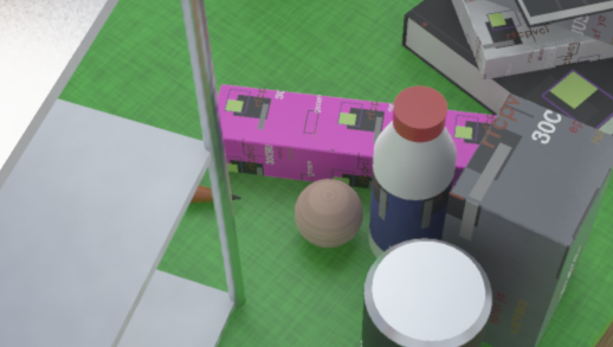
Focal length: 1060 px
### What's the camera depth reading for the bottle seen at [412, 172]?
approximately 24.0 in

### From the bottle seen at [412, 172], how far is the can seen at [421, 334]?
approximately 4.3 in

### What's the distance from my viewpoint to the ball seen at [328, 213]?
approximately 26.5 in

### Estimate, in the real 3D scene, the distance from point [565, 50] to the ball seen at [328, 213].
approximately 8.0 in

